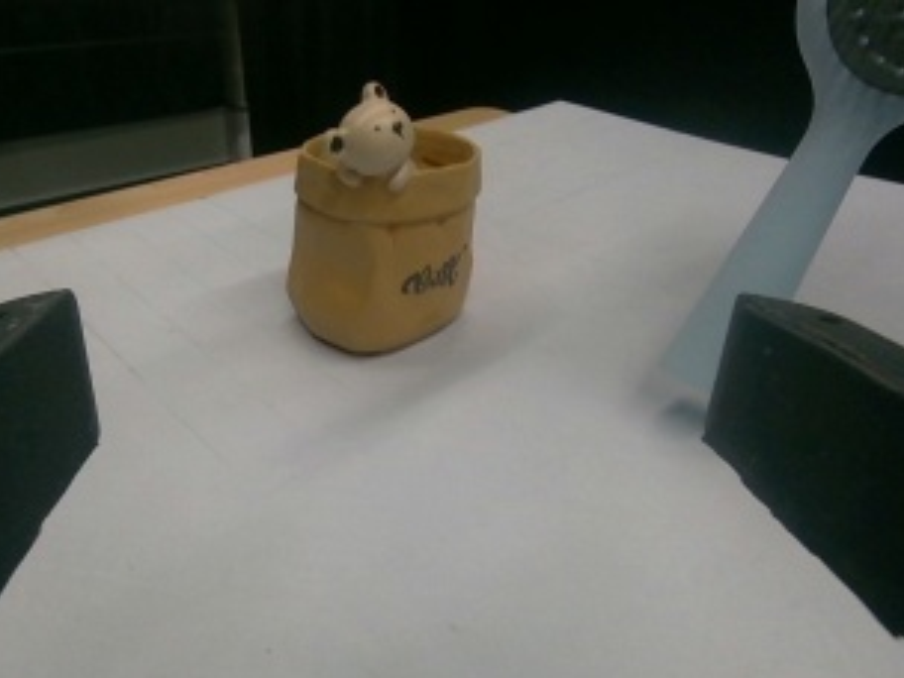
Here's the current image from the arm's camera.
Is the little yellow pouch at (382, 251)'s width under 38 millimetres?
No.
